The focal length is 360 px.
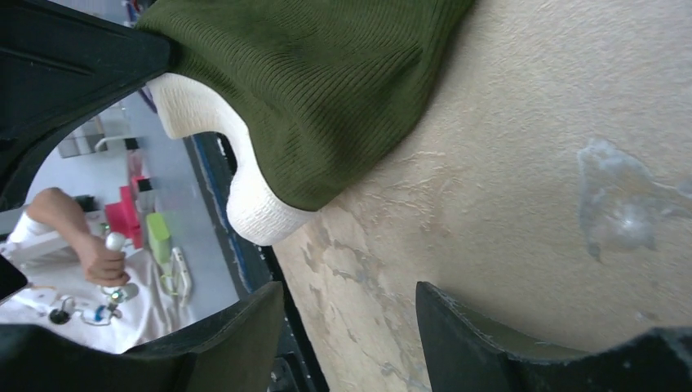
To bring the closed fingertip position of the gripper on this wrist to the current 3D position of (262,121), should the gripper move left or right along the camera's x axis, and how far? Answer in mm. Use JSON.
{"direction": "left", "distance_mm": 36}

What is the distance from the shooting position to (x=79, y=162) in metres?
2.32

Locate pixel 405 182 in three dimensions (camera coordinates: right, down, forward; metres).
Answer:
(0.023, -0.008, 0.157)

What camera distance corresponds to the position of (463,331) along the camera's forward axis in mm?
86

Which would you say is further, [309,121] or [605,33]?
[309,121]

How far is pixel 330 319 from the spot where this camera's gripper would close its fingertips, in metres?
0.11

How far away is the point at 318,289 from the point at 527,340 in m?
0.19

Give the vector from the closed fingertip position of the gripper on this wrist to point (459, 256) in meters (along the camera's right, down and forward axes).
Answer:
(0.045, -0.014, -0.004)

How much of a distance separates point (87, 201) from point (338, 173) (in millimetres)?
2815

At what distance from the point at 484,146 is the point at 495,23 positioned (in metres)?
0.04

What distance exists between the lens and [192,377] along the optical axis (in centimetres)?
6.1

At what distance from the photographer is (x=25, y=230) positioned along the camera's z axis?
887 mm

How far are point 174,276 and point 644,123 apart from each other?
78.3 cm

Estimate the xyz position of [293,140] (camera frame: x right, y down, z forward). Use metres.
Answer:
(-0.024, -0.024, 0.142)

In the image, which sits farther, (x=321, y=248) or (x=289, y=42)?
(x=321, y=248)

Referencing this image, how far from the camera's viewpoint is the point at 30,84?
0.499 ft

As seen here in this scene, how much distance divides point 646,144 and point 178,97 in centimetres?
18.6

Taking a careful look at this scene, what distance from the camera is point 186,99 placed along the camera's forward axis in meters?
0.18

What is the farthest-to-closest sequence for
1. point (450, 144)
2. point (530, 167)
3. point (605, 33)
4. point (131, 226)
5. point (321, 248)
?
point (131, 226), point (321, 248), point (450, 144), point (530, 167), point (605, 33)

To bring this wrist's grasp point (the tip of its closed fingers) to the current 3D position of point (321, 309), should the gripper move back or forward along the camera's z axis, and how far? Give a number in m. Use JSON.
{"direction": "forward", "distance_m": 0.111}

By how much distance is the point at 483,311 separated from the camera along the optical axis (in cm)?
13.9

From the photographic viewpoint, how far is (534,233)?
4.53 inches

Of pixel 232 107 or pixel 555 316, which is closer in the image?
pixel 555 316

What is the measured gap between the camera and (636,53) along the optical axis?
0.275 ft

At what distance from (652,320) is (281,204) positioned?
0.442 feet

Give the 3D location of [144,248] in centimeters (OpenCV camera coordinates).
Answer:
(-61.2, 14.2, 103.8)

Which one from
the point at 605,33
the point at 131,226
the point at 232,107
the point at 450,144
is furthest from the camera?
the point at 131,226
